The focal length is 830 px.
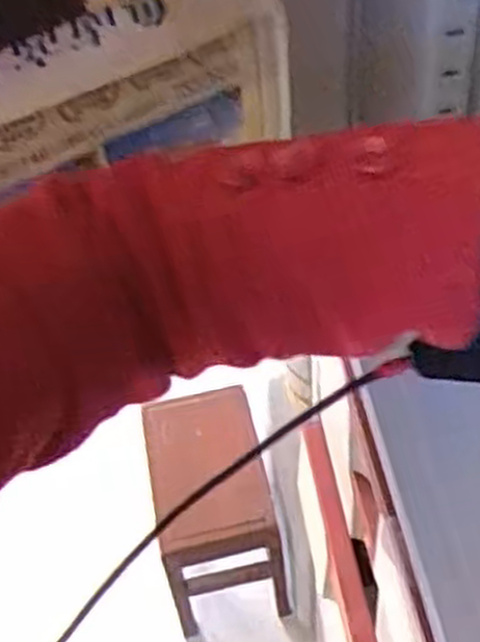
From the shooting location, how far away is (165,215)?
0.317 metres

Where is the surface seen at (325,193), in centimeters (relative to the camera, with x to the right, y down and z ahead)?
(3.2, -4.7, 30.1)

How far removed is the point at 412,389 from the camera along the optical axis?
525 millimetres

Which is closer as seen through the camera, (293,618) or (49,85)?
(49,85)

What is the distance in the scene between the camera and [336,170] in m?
0.298

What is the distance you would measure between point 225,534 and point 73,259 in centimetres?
103.9

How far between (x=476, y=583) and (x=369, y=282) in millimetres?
282

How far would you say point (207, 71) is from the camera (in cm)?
49.8

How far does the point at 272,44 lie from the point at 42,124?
0.539ft

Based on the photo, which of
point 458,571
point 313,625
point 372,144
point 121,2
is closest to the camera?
point 372,144

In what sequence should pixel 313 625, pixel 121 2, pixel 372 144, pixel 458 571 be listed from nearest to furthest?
pixel 372 144 → pixel 121 2 → pixel 458 571 → pixel 313 625

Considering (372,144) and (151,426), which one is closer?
(372,144)

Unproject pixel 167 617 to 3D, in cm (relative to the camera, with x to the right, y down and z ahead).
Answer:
(-12.8, 52.7, 150.1)

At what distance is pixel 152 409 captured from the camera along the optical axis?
1471mm

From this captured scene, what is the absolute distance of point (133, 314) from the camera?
325 mm

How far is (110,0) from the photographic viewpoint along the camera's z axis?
429 mm

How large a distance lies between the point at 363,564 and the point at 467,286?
572 mm

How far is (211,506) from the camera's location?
1277 mm

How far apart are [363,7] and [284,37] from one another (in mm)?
62

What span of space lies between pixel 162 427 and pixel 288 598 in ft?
1.228

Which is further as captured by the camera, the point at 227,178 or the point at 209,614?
the point at 209,614

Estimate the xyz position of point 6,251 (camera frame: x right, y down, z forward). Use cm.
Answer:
(-8.7, -2.6, 31.1)

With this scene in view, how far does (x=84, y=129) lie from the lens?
1.549 ft
